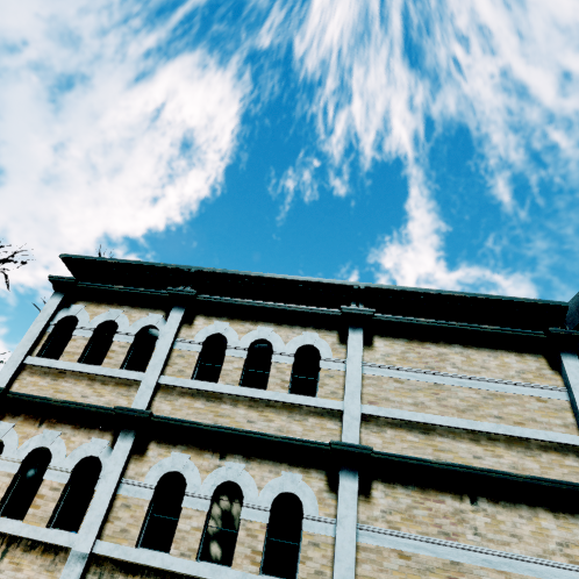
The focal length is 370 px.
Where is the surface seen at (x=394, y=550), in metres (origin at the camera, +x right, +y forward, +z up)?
(1.55, 5.50, -3.92)

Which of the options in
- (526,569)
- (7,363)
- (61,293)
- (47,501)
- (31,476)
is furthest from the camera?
(61,293)

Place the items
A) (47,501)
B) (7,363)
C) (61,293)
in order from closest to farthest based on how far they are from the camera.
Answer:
1. (47,501)
2. (7,363)
3. (61,293)

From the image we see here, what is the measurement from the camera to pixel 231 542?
5.70 meters

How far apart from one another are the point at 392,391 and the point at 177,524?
173 inches

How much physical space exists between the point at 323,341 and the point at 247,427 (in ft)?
7.66

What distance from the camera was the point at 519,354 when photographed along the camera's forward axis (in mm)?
7560

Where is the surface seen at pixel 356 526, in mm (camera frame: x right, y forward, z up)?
(1014, 5668, -3674)

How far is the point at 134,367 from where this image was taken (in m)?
7.65

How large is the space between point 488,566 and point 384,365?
10.9ft

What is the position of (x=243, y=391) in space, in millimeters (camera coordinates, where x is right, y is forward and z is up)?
(-894, 7031, -1997)

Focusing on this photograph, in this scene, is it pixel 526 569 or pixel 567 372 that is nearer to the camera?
pixel 526 569

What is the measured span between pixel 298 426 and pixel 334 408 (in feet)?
2.40

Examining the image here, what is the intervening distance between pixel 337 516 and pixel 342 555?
484mm

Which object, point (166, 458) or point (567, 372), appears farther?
point (567, 372)

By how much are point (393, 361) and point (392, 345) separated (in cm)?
35

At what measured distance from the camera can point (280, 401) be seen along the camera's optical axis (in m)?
6.93

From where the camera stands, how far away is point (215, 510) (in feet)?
19.6

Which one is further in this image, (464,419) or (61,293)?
(61,293)

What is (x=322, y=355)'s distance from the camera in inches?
298

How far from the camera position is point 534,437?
21.2ft

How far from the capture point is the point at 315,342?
7.77m

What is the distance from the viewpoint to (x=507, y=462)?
20.6 ft
